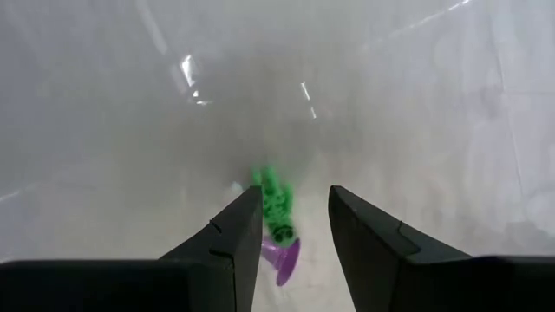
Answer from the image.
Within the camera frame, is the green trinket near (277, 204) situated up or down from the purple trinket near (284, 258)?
up
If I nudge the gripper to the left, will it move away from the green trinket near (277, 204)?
no
